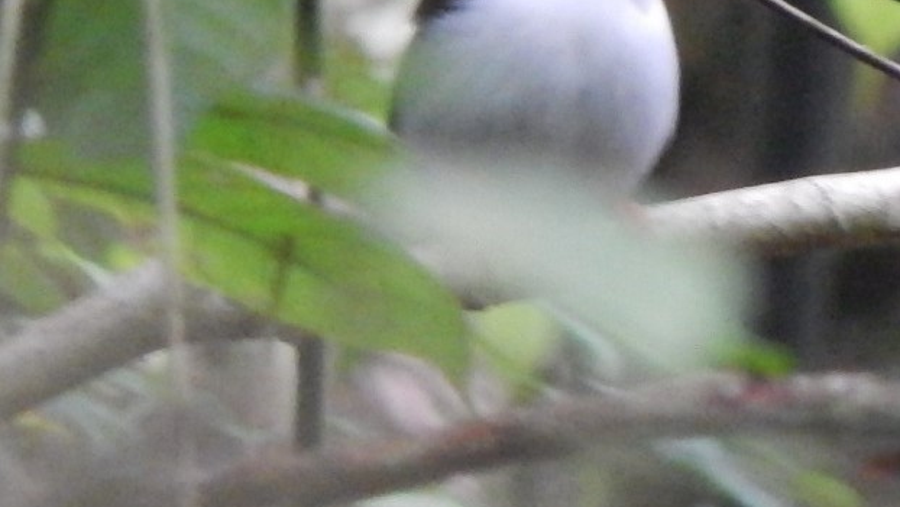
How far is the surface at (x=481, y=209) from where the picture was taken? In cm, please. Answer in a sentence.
The camera sees the surface at (x=481, y=209) at a depth of 34.2 centimeters.
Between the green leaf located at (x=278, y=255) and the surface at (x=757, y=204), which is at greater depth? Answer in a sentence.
Between the green leaf located at (x=278, y=255) and the surface at (x=757, y=204), the one lying at greater depth is the surface at (x=757, y=204).
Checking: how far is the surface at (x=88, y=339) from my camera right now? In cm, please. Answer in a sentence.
The camera depth at the surface at (x=88, y=339) is 38.3 centimeters.
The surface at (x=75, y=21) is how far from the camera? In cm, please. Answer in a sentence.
The surface at (x=75, y=21) has a depth from the camera of 35.8 centimeters.
